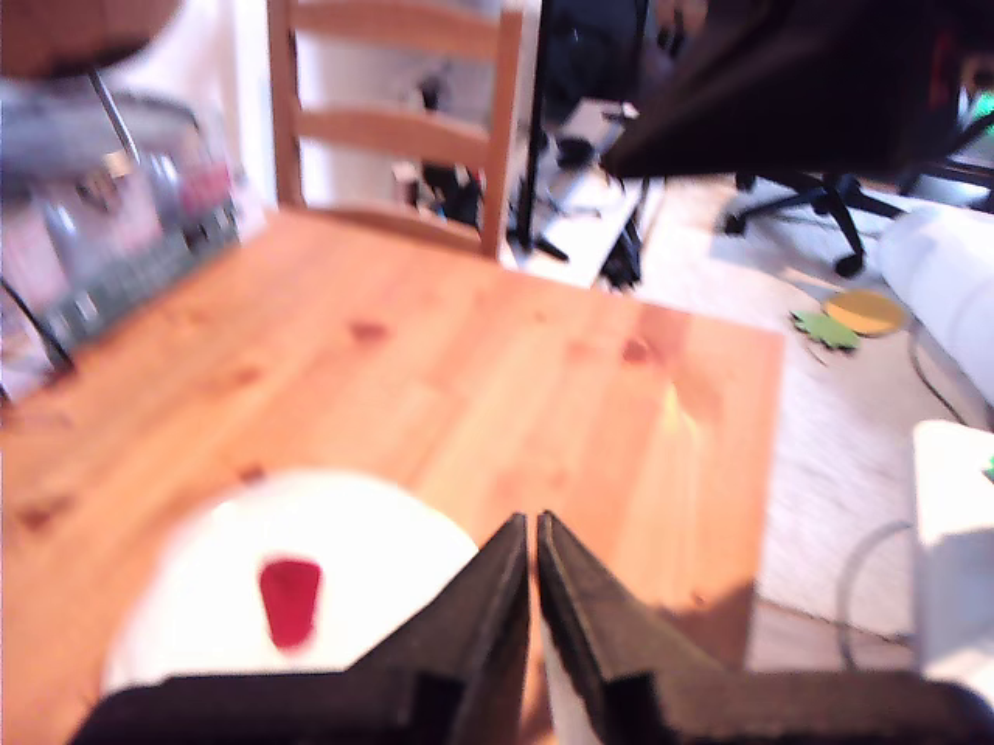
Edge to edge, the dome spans 2.2 cm.
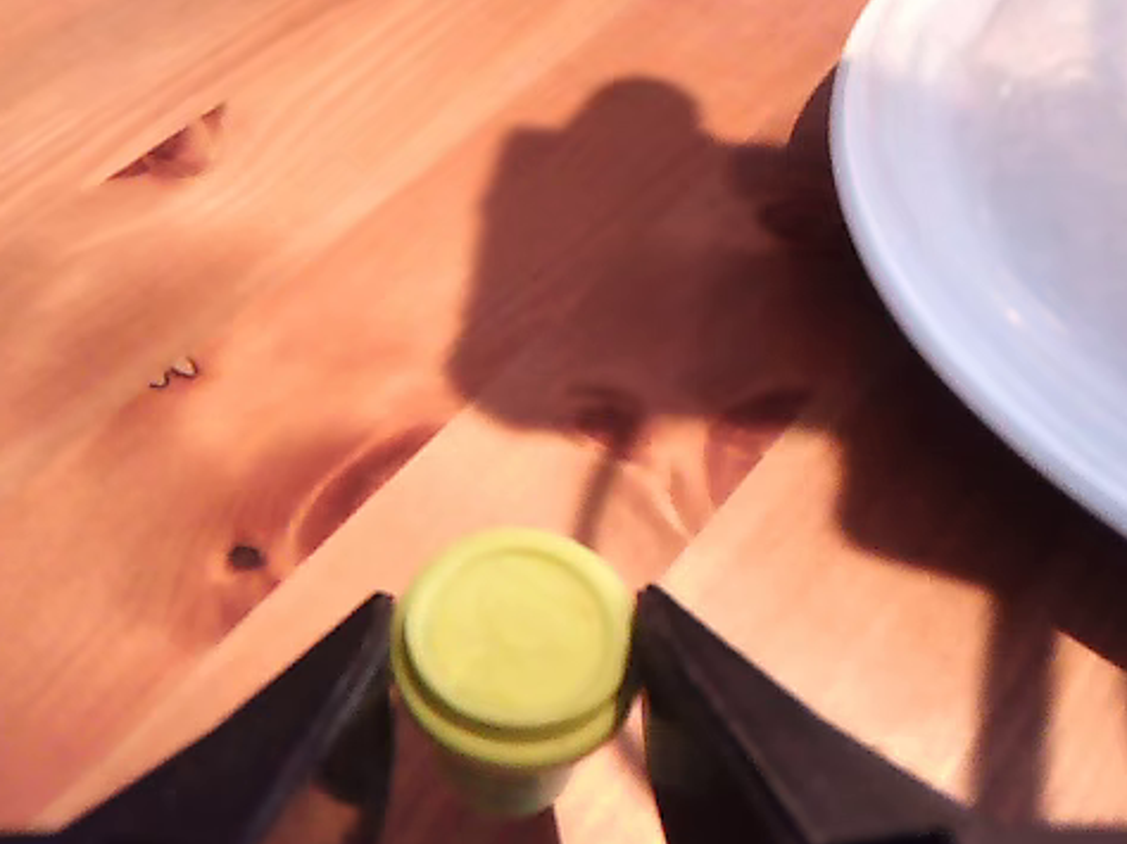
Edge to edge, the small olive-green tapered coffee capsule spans 2.8 cm.
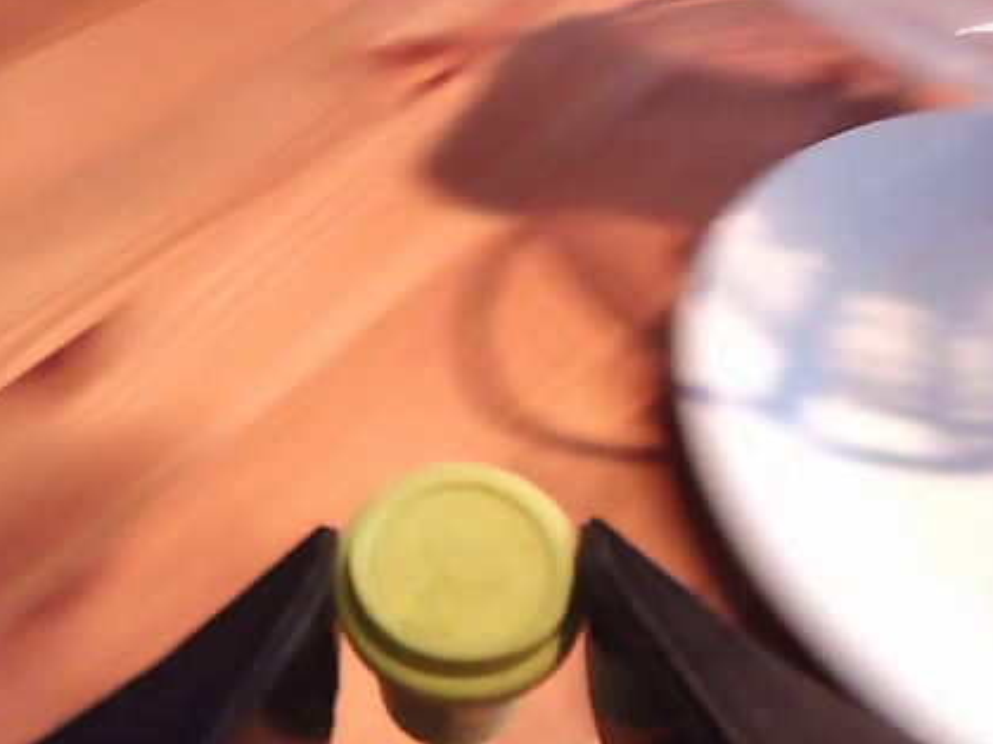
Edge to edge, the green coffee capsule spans 2.8 cm.
